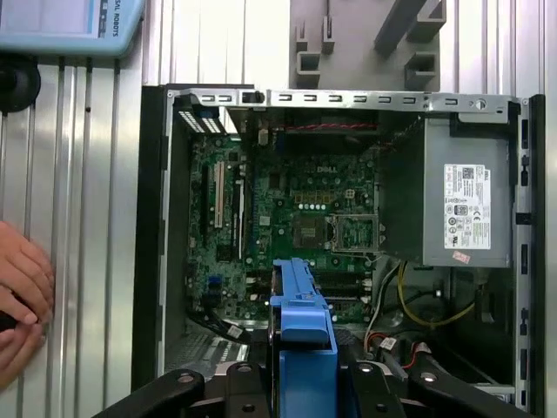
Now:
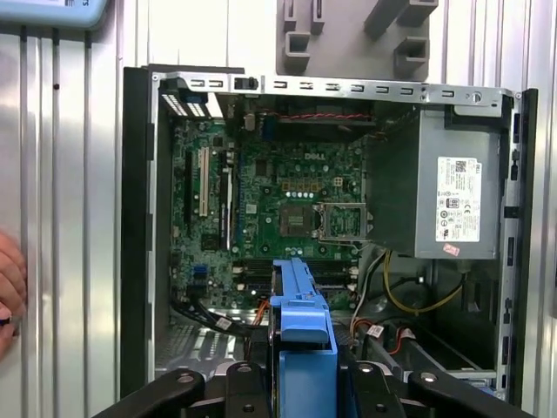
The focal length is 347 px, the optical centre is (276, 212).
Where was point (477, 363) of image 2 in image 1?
[494, 378]
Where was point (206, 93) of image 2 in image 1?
[217, 108]
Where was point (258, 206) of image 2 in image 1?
[271, 218]
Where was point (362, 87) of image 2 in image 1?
[365, 98]
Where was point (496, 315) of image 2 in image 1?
[512, 326]
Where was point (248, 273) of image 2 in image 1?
[261, 284]
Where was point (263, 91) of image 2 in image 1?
[269, 103]
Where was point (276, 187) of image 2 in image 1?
[289, 200]
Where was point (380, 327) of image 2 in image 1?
[393, 340]
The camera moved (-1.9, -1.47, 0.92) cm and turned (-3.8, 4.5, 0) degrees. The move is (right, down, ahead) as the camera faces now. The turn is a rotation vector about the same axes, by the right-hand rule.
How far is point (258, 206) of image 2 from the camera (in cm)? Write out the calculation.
In image 1: (271, 218)
Lens distortion: small
With the camera's turn undone = (271, 218) rotated by (3.8, -4.5, 0) degrees = (244, 195)
Parallax in x = 244 - 258 = -14 px
Pixels from centre = 244 - 276 = -32 px
Depth = (focal length · move right - pixels from centre · move ahead) / parallax = (347 · (-1.9) - (-32) · 0.92) / (-14) = (-659.3 - (-29.44)) / (-14) = -629.86 / (-14) = 45.0 cm
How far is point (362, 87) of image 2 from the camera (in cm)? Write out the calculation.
In image 1: (365, 98)
Lens distortion: small
With the camera's turn undone = (365, 98) rotated by (3.8, -4.5, 0) degrees = (338, 74)
Parallax in x = 338 - 362 = -24 px
Pixels from centre = 338 - 276 = 62 px
Depth = (focal length · move right - pixels from centre · move ahead) / parallax = (347 · (-1.9) - 62 · 0.92) / (-24) = (-659.3 - 57.04) / (-24) = -716.34 / (-24) = 29.8 cm
